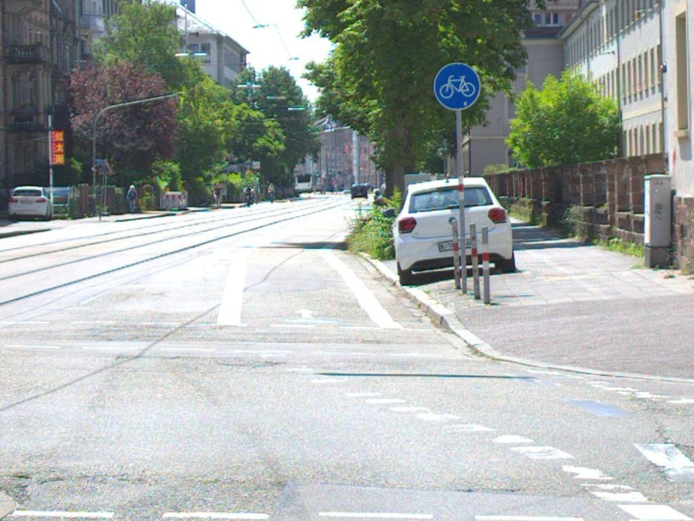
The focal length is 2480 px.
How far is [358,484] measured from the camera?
12408 millimetres

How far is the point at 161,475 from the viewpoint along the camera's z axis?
12709 mm

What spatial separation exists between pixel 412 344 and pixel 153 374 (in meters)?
5.11

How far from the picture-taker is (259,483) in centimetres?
1239

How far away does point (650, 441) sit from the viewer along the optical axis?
47.4ft

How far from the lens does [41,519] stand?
1115 cm

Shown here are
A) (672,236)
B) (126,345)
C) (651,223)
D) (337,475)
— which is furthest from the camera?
(651,223)

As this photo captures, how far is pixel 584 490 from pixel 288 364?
866 cm

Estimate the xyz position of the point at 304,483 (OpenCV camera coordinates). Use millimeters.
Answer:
(-210, 1108, 12459)

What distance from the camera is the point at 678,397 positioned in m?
17.8

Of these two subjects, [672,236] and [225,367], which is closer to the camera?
[225,367]

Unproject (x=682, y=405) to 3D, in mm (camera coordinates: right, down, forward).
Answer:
(2302, 991, 17008)

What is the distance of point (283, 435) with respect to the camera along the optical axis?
14644 millimetres

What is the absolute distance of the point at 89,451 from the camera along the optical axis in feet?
45.0

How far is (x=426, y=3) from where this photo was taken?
5093cm

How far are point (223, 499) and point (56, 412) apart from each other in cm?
453

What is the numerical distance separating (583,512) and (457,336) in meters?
13.8

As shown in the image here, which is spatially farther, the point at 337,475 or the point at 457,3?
the point at 457,3

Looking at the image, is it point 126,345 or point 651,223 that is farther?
point 651,223

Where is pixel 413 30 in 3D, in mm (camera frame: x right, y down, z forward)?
(1418, -4858, 52615)

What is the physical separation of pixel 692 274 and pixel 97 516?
2163 centimetres

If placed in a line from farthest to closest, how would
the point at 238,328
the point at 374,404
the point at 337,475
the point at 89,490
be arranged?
the point at 238,328, the point at 374,404, the point at 337,475, the point at 89,490

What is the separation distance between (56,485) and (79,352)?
384 inches
